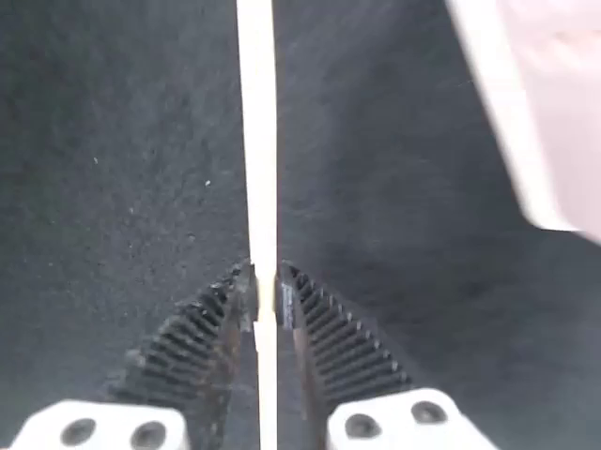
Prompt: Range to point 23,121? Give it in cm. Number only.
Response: 14.8

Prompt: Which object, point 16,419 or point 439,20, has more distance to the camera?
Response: point 16,419

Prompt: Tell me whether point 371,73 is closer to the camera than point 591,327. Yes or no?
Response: yes

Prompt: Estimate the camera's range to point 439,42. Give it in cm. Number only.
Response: 15.1

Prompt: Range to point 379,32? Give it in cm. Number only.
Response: 14.7

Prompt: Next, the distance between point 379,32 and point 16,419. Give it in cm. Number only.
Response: 21.9

